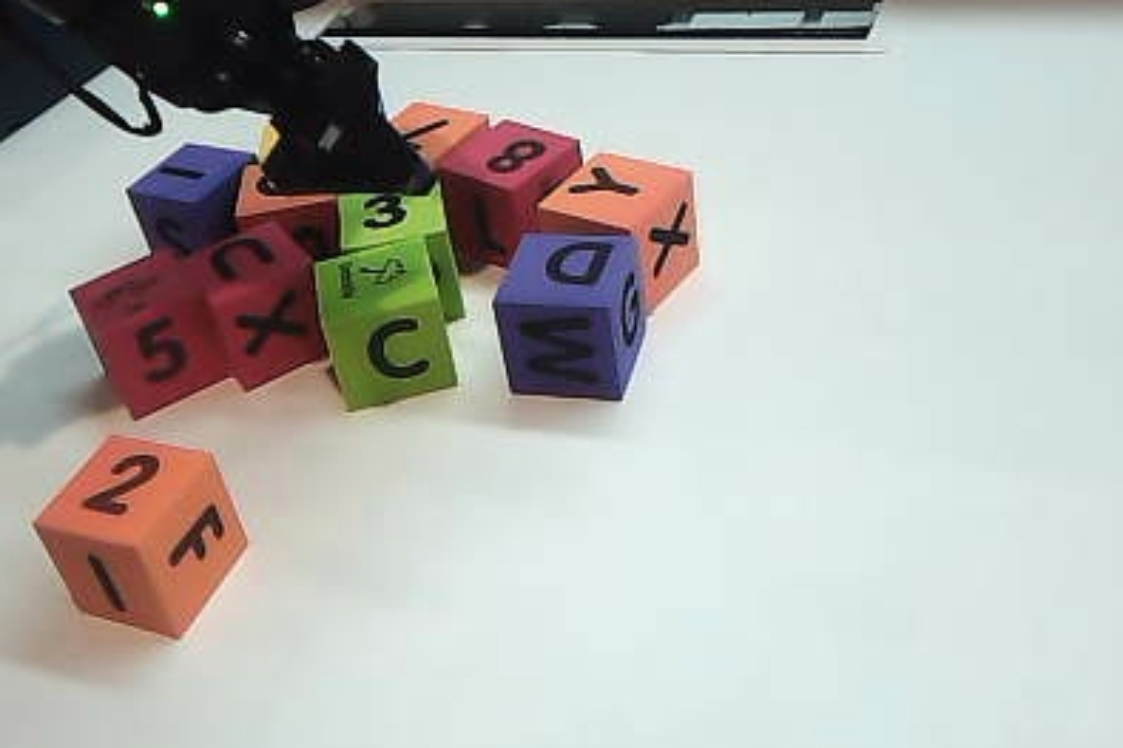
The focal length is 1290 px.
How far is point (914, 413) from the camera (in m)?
0.50
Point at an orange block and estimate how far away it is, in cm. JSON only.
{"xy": [143, 536], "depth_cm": 46.3}
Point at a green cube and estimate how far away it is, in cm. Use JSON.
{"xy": [379, 294], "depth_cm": 55.3}
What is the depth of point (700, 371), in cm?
54.5
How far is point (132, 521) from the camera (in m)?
0.47
